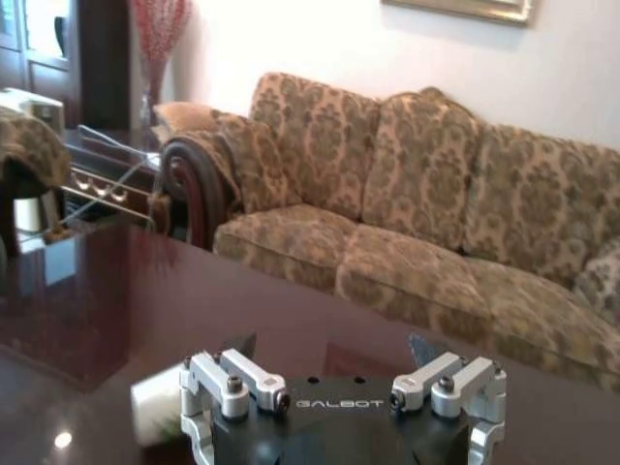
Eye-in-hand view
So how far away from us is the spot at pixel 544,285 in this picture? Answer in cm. 141.8
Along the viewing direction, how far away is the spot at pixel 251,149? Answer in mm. 1484
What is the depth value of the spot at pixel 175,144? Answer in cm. 135.9
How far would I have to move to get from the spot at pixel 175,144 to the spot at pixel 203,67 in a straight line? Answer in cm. 107.7
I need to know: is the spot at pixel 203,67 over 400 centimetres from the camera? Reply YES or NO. NO
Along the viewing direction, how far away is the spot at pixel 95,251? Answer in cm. 79.4
